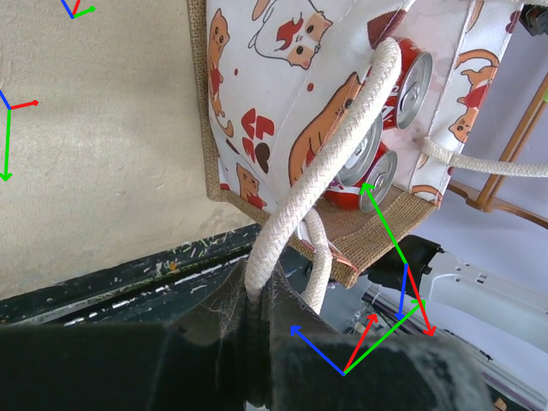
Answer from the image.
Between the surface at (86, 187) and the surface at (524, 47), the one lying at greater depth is the surface at (524, 47).
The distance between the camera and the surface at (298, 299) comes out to 3.8 inches.
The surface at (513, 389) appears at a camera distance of 27.4 inches.
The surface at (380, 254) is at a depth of 9.2 inches.
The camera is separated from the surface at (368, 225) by 10.5 inches.
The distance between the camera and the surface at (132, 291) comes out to 11.4 inches.
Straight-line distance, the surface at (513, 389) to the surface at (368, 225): 28.0 inches.
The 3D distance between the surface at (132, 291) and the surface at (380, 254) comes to 8.3 inches.
